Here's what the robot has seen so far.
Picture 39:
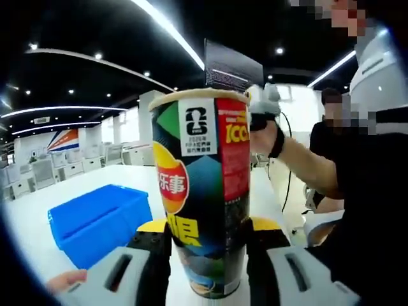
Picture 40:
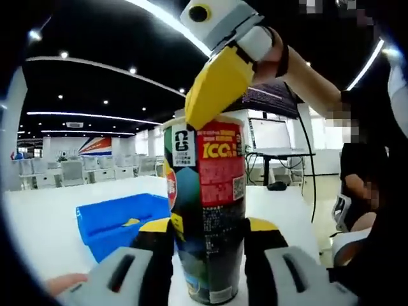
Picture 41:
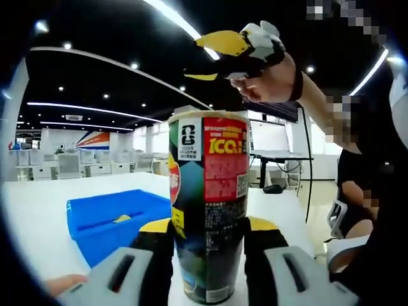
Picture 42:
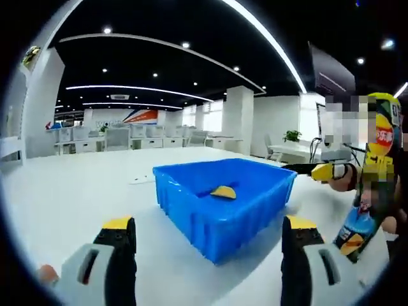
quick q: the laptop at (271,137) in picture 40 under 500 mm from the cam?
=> no
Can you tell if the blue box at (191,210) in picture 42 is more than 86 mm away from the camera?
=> yes
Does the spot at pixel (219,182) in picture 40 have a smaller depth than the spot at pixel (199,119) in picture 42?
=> yes
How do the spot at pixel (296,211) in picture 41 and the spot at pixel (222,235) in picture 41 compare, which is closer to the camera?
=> the spot at pixel (222,235) in picture 41
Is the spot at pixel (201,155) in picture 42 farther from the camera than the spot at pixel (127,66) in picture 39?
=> no
